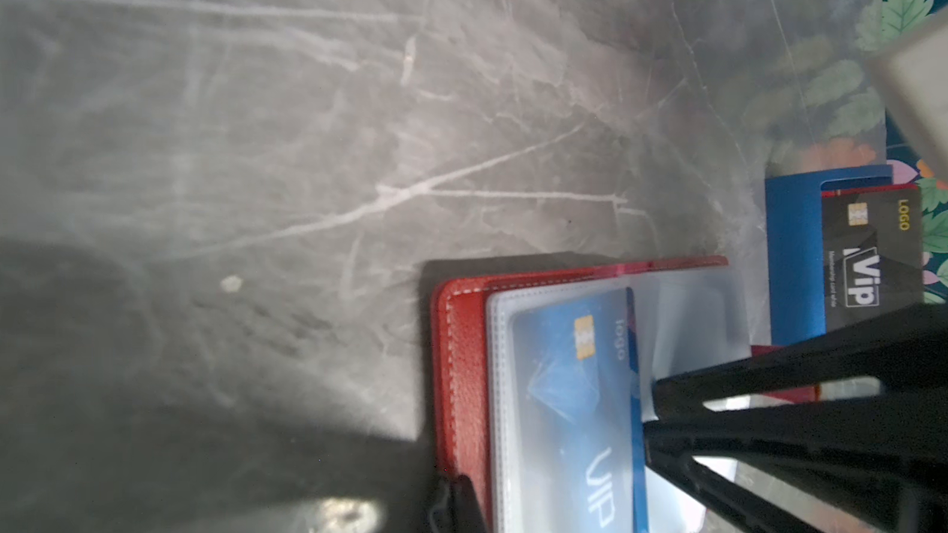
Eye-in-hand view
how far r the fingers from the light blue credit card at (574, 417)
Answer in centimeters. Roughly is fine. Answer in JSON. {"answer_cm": 3}
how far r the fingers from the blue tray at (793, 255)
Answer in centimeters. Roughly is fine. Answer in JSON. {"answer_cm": 23}
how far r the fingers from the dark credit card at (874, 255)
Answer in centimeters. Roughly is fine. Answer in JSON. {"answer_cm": 26}
